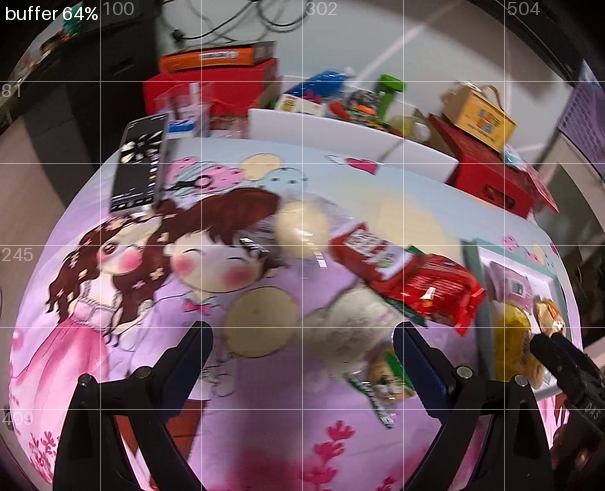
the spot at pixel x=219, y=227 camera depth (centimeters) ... 23
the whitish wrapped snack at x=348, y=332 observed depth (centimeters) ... 18
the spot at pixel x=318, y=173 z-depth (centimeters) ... 31
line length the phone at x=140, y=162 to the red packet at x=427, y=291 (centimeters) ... 36
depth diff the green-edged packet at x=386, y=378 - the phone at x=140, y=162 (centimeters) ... -8
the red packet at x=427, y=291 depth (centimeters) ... 17
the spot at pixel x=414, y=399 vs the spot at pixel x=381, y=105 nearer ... spot at pixel x=414, y=399
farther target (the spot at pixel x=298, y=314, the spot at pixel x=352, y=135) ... spot at pixel x=352, y=135
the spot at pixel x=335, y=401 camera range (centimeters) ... 16
